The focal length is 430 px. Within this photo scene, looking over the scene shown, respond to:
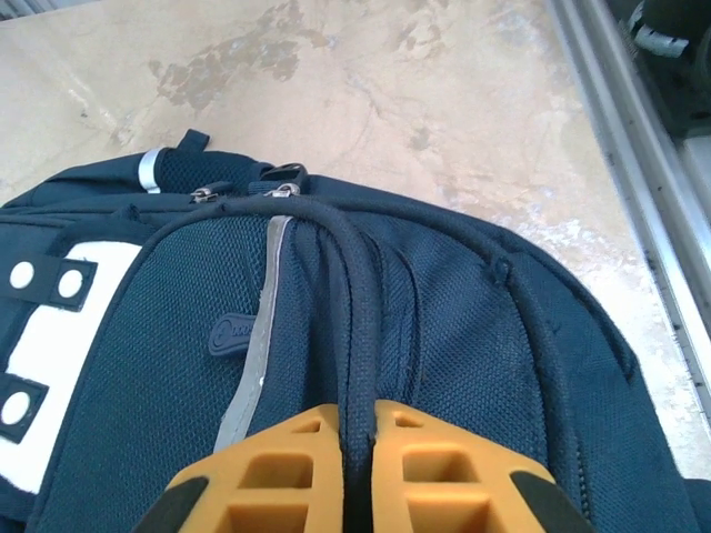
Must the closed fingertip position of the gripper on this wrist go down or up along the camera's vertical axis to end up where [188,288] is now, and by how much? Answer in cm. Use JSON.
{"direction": "up", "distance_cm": 2.5}

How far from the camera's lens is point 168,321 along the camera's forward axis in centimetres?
15.4

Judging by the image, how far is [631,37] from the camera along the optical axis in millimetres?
333

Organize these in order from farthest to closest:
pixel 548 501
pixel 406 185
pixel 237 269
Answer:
pixel 406 185 → pixel 237 269 → pixel 548 501

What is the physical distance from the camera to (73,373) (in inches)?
7.46

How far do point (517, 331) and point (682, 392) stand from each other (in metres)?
0.17

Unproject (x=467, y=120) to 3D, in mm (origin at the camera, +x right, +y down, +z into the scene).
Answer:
(90, -111, 334)

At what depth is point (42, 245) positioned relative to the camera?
23.0cm

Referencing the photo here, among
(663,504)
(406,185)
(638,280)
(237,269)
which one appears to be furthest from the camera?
(406,185)

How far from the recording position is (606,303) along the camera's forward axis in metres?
0.25

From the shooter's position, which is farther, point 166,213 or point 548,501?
point 166,213

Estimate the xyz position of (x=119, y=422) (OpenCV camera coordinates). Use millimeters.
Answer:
(-79, 54, 146)

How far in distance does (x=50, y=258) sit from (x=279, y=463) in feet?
0.68

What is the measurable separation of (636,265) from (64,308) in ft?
1.02

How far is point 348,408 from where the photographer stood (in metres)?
0.08

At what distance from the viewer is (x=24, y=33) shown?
0.54 m

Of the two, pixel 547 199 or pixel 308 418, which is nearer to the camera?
pixel 308 418

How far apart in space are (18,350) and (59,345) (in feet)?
0.09

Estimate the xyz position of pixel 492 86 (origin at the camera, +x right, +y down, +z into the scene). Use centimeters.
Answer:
(11.4, -14.3, 34.6)

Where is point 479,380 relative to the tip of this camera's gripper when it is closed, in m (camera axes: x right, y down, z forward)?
(0.032, -0.004, 0.018)

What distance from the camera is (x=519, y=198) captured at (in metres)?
0.29

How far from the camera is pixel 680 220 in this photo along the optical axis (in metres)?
0.27

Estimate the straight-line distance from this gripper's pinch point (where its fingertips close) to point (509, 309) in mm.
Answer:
57

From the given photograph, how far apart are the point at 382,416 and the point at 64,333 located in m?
0.18

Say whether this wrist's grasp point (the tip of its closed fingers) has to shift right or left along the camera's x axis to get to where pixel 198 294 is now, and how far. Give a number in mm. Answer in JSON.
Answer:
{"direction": "left", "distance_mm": 55}

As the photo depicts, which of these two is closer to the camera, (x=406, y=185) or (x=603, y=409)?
(x=603, y=409)

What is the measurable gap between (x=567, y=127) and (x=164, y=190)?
0.28 m
